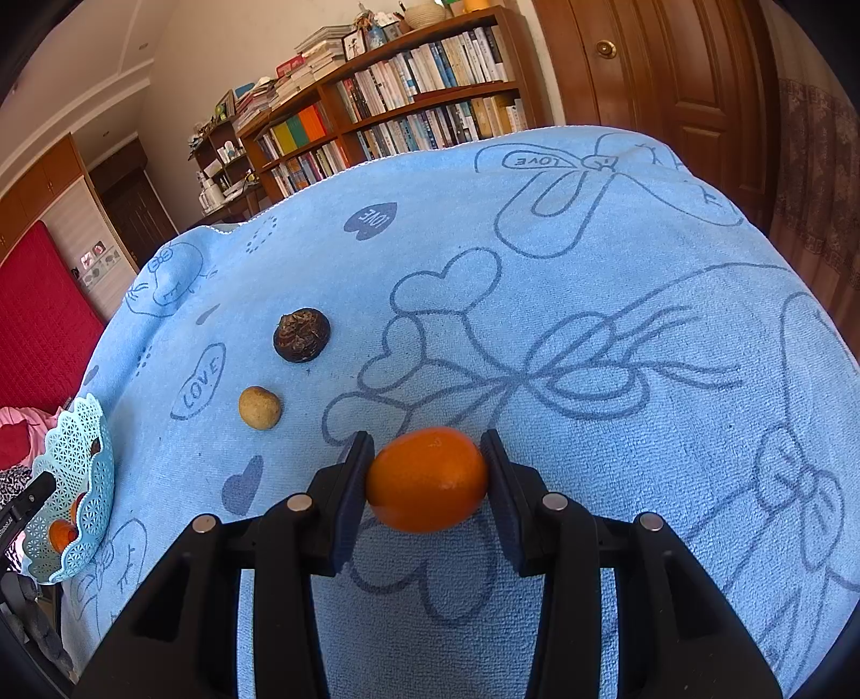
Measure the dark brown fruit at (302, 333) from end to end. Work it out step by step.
Real size ~ 3.9 cm
Opposite edges: (290, 362), (314, 308)
Apparent size = sqrt((314 - 290)**2 + (362 - 308)**2) = 59 px
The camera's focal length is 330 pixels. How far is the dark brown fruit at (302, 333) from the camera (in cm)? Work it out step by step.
Depth = focal length * real size / apparent size = 330 * 3.9 / 59 = 21.8 cm
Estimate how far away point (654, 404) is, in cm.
11.8
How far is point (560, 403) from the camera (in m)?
0.14
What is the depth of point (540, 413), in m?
0.14
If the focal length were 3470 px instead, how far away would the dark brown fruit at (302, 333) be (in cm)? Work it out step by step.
Depth = focal length * real size / apparent size = 3470 * 3.9 / 59 = 229.4 cm
